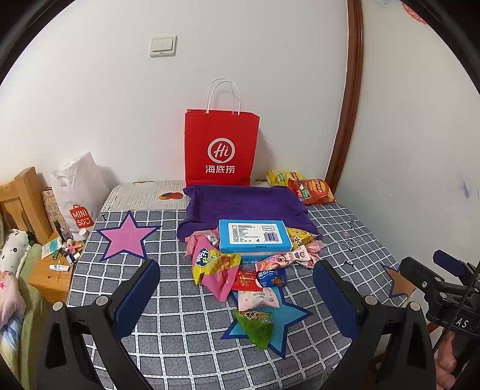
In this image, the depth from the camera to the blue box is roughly 38.6cm.
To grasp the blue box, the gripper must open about 9.8cm.
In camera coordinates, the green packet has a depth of 23.8cm.
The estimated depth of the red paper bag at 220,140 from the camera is 53.6cm.
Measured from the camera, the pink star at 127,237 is 41.3cm away.
